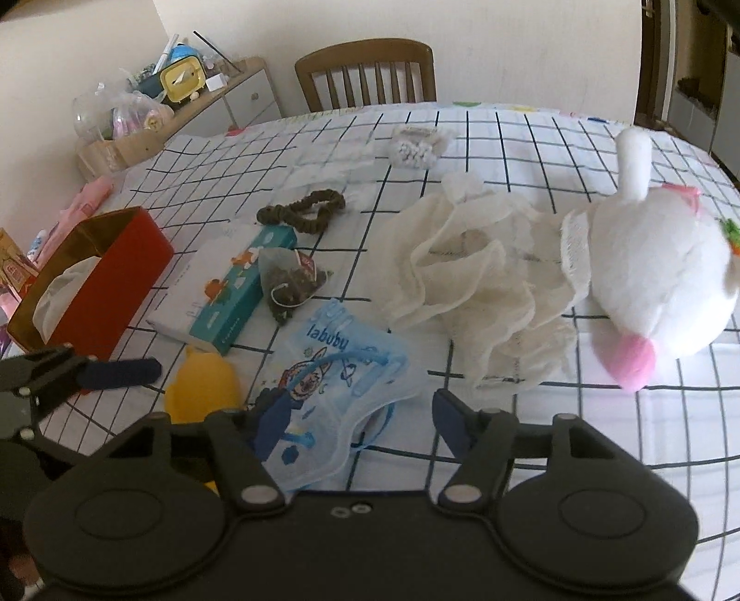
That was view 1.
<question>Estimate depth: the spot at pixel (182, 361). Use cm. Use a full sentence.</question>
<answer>The spot at pixel (182, 361) lies at roughly 22.5 cm from the camera.</answer>
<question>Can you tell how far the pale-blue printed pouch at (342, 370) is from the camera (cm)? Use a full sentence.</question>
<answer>The pale-blue printed pouch at (342, 370) sits 17.0 cm from the camera.</answer>
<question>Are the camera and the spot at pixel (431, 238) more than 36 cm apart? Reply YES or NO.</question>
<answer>NO</answer>
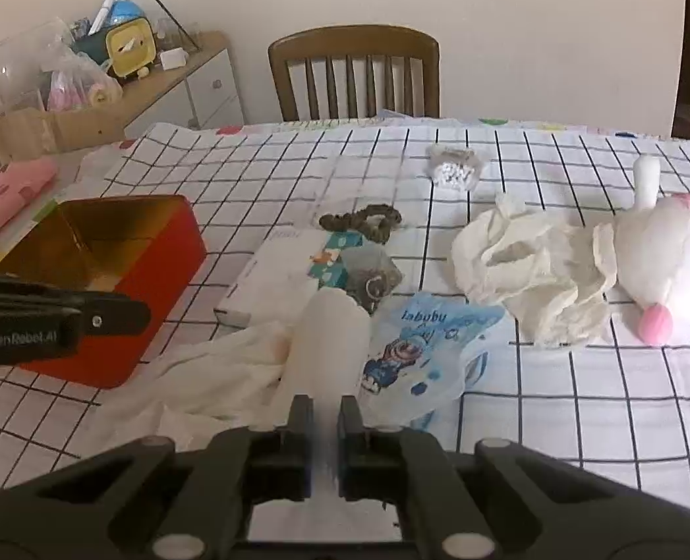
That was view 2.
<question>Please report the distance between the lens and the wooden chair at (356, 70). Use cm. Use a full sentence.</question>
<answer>From the viewpoint of this photo, the wooden chair at (356, 70) is 119.9 cm away.</answer>
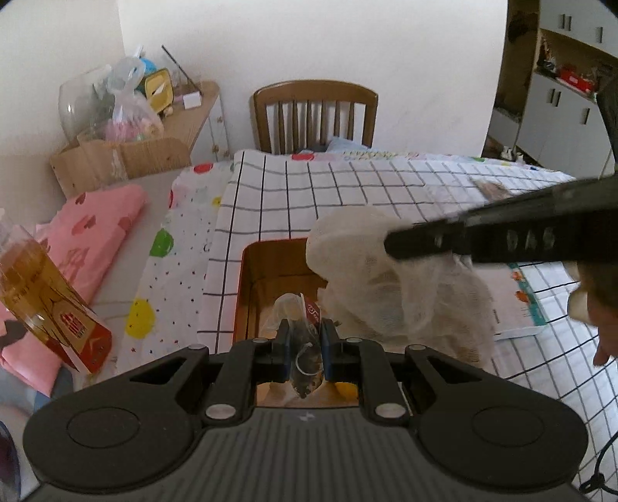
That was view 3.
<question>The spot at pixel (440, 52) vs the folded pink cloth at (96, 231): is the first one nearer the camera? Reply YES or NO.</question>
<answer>NO</answer>
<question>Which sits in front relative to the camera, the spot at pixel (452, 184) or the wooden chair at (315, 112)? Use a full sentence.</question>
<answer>In the depth comparison of the spot at pixel (452, 184) and the wooden chair at (315, 112), the closer one is the spot at pixel (452, 184).</answer>
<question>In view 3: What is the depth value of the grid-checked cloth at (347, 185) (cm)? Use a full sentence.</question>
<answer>The grid-checked cloth at (347, 185) is at a depth of 43.9 cm.</answer>
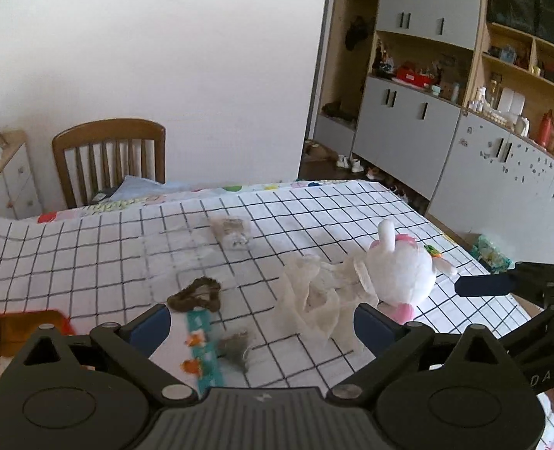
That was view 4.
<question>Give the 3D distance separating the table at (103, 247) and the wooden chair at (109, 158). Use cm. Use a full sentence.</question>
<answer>Taking depth into account, the table at (103, 247) and the wooden chair at (109, 158) are 74.4 cm apart.</answer>
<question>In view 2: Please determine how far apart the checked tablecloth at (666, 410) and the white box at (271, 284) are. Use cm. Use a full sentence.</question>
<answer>Between the checked tablecloth at (666, 410) and the white box at (271, 284), the distance is 30.2 cm.</answer>
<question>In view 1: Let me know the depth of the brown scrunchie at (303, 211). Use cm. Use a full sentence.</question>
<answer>The camera sees the brown scrunchie at (303, 211) at a depth of 29.1 cm.</answer>
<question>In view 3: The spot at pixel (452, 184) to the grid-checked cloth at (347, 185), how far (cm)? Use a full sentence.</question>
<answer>The distance from the spot at pixel (452, 184) to the grid-checked cloth at (347, 185) is 19.3 cm.</answer>
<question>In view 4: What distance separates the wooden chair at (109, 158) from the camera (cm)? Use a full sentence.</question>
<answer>The estimated depth of the wooden chair at (109, 158) from the camera is 96.0 cm.</answer>
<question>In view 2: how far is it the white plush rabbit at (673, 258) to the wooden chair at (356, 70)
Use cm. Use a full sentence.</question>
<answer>The distance from the white plush rabbit at (673, 258) to the wooden chair at (356, 70) is 107.3 cm.</answer>
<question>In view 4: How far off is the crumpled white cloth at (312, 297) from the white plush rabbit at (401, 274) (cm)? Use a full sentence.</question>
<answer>From the white plush rabbit at (401, 274) to the crumpled white cloth at (312, 297) it is 11.8 cm.</answer>
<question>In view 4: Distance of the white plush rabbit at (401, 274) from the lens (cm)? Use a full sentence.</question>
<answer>The distance between the camera and the white plush rabbit at (401, 274) comes out to 34.0 cm.</answer>
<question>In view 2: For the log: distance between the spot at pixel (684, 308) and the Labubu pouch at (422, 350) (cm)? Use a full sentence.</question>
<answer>The actual distance between the spot at pixel (684, 308) and the Labubu pouch at (422, 350) is close to 19.5 cm.</answer>
